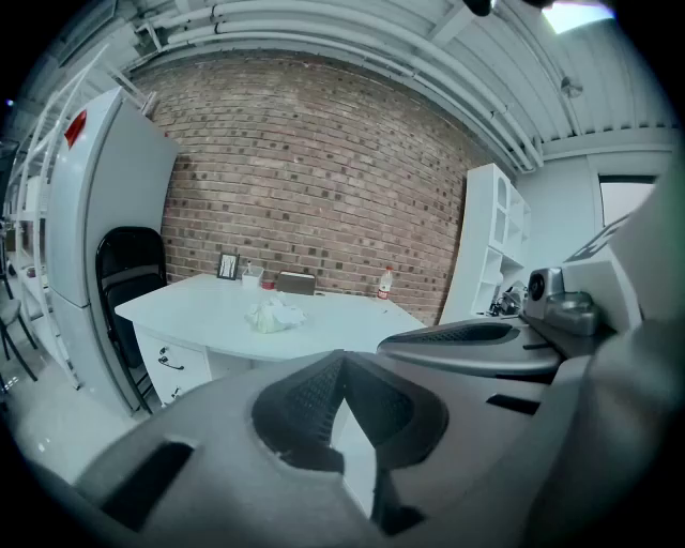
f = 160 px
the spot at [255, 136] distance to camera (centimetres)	72.1
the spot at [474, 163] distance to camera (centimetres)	113.7
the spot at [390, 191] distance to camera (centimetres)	98.1
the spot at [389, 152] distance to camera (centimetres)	93.3
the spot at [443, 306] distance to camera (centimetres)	127.1
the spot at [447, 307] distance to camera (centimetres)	115.5
